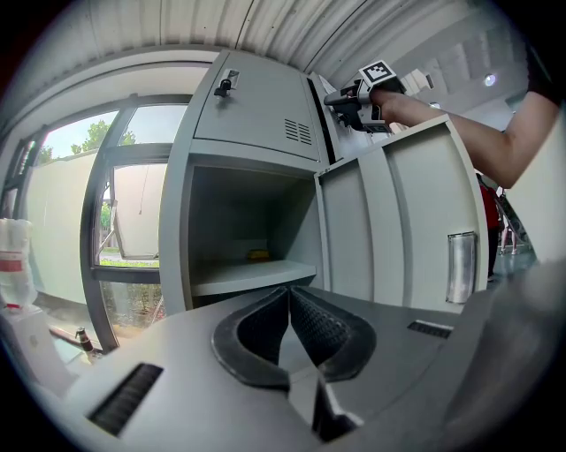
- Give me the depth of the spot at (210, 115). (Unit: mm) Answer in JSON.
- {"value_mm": 190}
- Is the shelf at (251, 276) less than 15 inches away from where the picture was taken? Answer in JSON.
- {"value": true}
